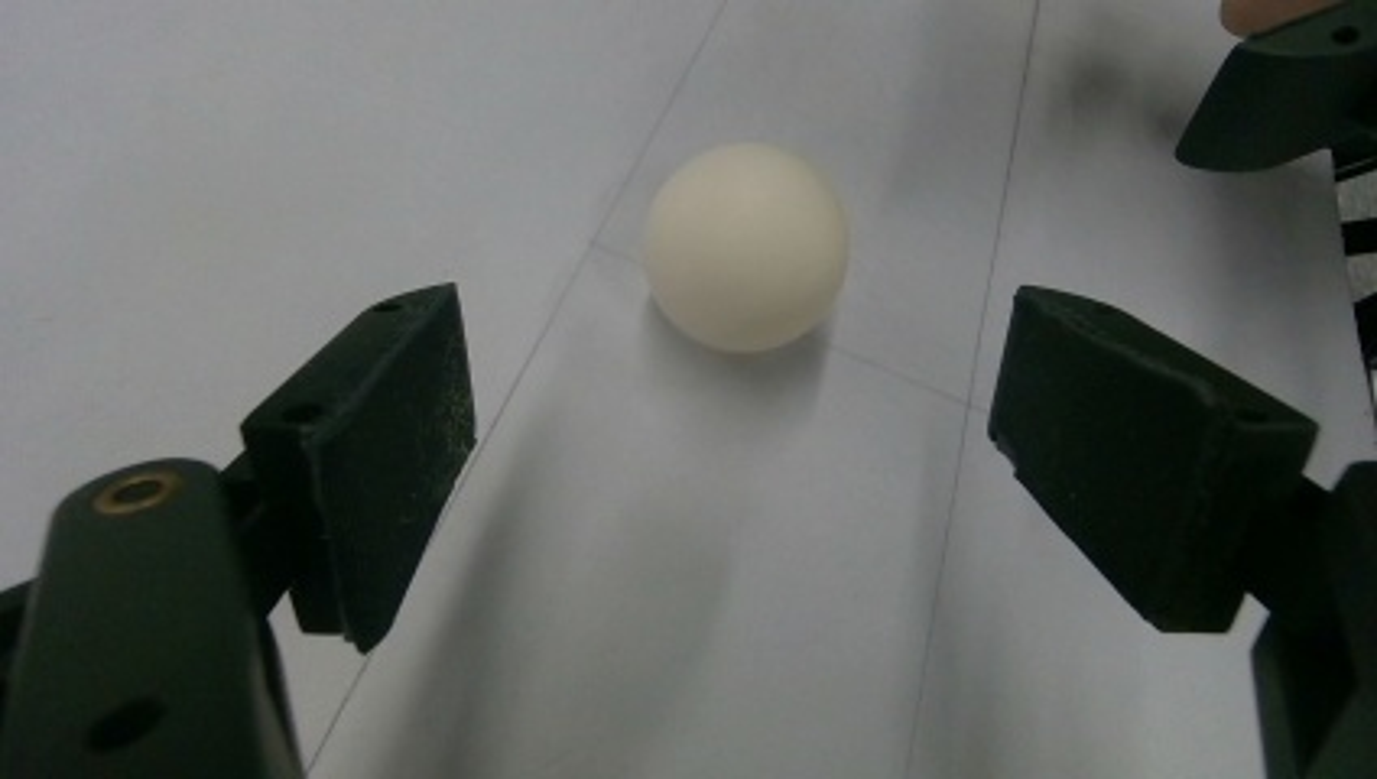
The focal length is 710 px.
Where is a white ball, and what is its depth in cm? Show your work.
Position in the image: (748, 219)
Endpoints: (745, 144), (745, 352)
Span in the image = 352 − 144 = 208 px
True span ≈ 3.8 cm
Distance = focal length × true span ÷ span in the image = 710 × 3.8 ÷ 208 = 13.0 cm
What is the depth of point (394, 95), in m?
0.166
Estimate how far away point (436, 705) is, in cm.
11.1
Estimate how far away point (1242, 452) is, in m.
0.070
